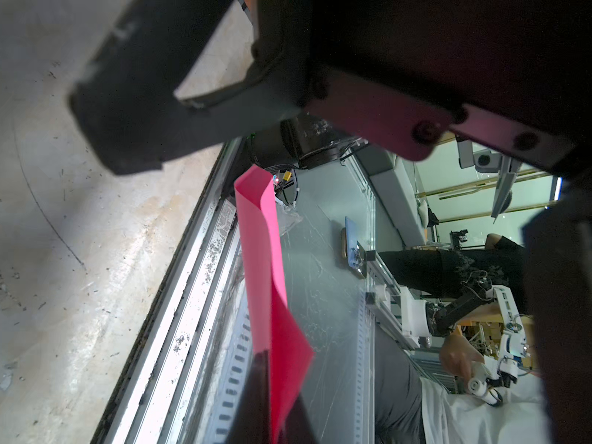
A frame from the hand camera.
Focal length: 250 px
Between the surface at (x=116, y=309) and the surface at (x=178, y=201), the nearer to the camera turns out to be the surface at (x=116, y=309).
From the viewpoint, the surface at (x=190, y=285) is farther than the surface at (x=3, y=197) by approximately 103 mm.
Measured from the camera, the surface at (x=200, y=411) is 236 mm away.
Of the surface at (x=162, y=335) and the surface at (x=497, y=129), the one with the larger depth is the surface at (x=162, y=335).
